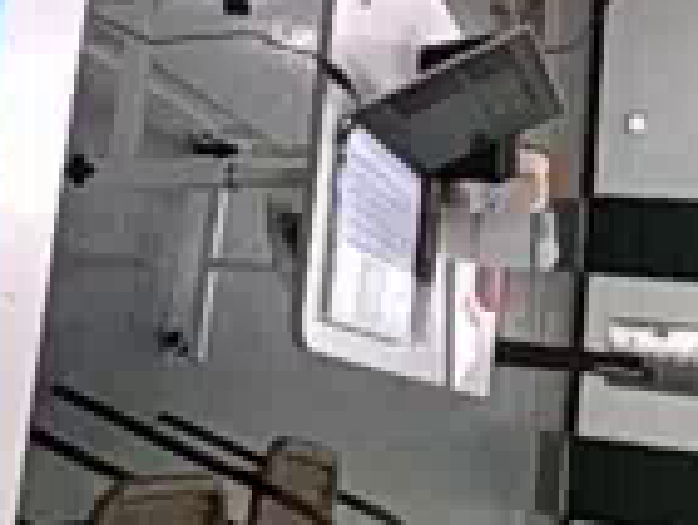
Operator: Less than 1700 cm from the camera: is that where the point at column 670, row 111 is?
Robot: Yep.
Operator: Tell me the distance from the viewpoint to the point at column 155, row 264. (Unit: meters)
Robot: 2.383
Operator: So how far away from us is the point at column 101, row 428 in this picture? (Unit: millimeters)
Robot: 2234
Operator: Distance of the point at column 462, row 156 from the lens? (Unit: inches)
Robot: 62.0
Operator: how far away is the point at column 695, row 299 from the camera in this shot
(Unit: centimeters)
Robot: 926.4
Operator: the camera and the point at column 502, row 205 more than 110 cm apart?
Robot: Yep.
